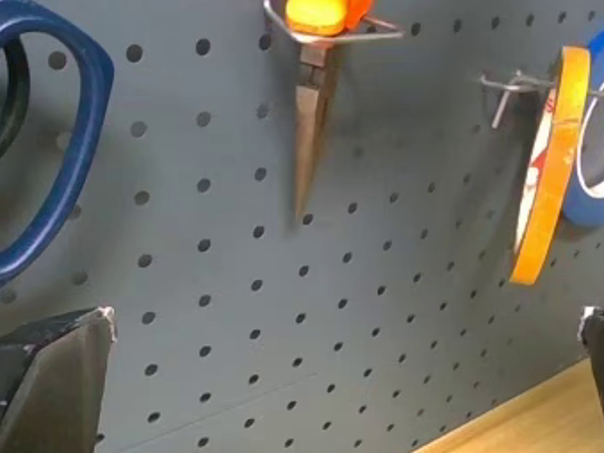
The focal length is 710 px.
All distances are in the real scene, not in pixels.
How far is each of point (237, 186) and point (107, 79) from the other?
9.1 centimetres

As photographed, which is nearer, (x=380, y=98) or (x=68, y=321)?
(x=68, y=321)

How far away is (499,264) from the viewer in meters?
0.393

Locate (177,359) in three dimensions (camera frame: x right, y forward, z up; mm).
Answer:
(-50, 278, -53)

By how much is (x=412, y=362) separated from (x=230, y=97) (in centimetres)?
20.0

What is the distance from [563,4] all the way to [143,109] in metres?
0.213

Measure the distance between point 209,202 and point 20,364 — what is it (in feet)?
0.597

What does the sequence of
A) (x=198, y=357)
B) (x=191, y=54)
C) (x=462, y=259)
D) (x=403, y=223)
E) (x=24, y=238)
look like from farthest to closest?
(x=462, y=259)
(x=403, y=223)
(x=198, y=357)
(x=191, y=54)
(x=24, y=238)

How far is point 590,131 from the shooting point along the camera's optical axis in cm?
39.1

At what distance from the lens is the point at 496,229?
0.376 m

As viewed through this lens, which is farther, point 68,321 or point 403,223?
point 403,223

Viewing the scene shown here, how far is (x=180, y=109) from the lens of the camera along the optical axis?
0.235 meters

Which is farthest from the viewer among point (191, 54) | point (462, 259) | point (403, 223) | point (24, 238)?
point (462, 259)

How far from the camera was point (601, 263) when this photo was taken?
1.531ft

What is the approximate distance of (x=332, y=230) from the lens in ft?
0.990

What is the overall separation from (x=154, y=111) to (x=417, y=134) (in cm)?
12.6

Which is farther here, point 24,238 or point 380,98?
point 380,98

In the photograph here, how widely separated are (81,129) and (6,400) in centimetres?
11.8

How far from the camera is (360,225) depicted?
31.1 centimetres

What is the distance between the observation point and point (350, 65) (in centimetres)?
27.0

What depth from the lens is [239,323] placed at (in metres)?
0.291

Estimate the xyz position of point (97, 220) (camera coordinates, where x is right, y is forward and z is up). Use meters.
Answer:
(-0.067, 0.231, 0.002)

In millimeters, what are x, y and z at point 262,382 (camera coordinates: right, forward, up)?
(-18, 314, -71)
